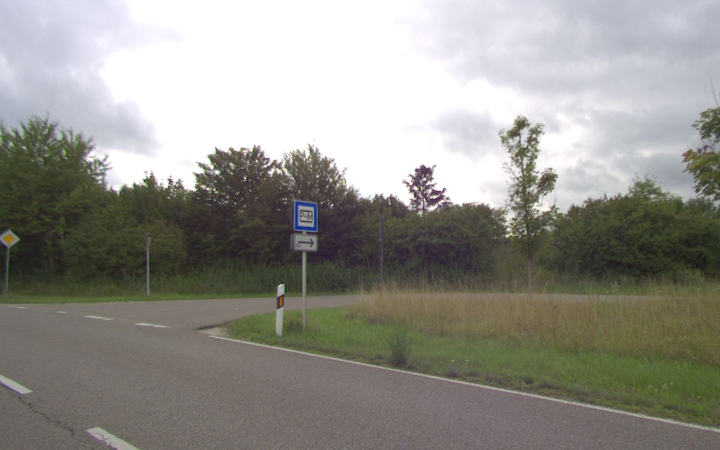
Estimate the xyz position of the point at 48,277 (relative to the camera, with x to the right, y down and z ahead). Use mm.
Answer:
(-17205, 2880, 30444)

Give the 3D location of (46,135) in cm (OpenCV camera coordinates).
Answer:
(-1734, -476, 3094)

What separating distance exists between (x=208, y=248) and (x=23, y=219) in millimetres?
9167

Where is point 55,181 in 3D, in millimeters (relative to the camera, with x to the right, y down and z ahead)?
(-17471, -2405, 31974)

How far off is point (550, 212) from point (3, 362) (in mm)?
12618

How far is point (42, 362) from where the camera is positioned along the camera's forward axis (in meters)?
8.27

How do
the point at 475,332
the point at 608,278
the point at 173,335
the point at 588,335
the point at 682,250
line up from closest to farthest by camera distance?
the point at 588,335, the point at 475,332, the point at 173,335, the point at 608,278, the point at 682,250

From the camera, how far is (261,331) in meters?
11.1

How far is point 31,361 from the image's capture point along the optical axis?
837 cm

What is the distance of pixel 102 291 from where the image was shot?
1047 inches

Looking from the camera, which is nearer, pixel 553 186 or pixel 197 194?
pixel 553 186

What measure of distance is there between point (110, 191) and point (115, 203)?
88.1 inches

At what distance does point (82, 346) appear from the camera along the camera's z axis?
9890 mm

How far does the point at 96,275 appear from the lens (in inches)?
1119

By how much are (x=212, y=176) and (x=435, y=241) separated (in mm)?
13808

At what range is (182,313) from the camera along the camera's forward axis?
1644cm

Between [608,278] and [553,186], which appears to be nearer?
[553,186]

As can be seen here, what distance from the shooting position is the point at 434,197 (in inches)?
1550

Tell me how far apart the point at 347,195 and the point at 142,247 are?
431 inches

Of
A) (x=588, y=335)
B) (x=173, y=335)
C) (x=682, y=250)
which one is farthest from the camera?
(x=682, y=250)

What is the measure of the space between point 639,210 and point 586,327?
73.0 feet

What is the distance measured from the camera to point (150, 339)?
10.4 meters

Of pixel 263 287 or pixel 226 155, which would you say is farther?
pixel 226 155
